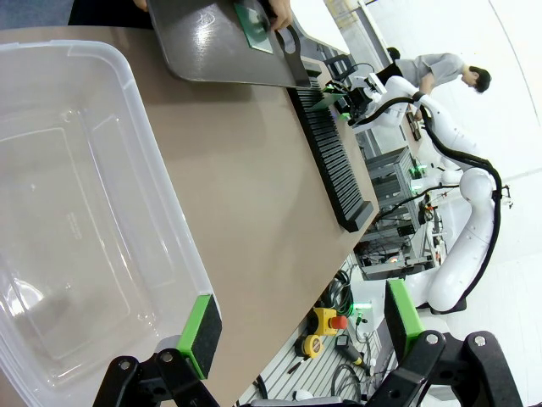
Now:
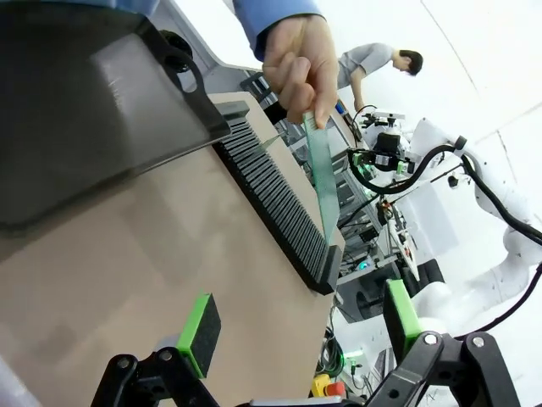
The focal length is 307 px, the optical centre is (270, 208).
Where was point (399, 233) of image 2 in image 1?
[434, 236]
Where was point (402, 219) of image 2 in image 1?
[440, 223]
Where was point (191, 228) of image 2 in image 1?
[261, 136]
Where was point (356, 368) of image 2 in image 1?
[361, 321]
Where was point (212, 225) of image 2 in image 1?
[276, 141]
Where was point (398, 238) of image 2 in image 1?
[432, 241]
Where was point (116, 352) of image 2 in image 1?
[191, 185]
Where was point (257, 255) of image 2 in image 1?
[304, 177]
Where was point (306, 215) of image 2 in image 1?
[350, 169]
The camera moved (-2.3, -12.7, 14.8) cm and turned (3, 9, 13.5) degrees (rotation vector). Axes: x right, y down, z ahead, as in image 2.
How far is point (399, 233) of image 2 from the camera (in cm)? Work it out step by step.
In image 1: (434, 236)
Lens distortion: too large to triangulate
Depth ≈ 241.5 cm
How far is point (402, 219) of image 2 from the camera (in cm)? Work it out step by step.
In image 1: (440, 223)
Lens distortion: too large to triangulate
Depth ≈ 245.1 cm
